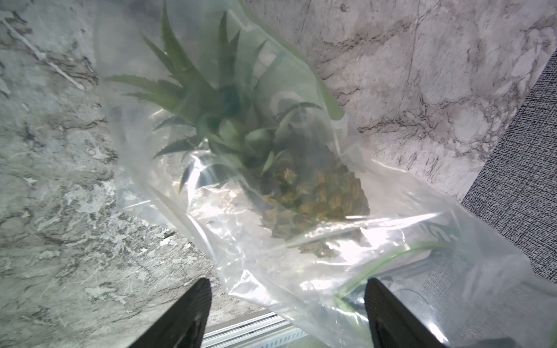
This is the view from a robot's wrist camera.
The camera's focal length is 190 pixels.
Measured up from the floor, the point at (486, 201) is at 0.8 in.
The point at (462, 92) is 0.0 in above the floor.
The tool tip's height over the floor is 5.4 in.
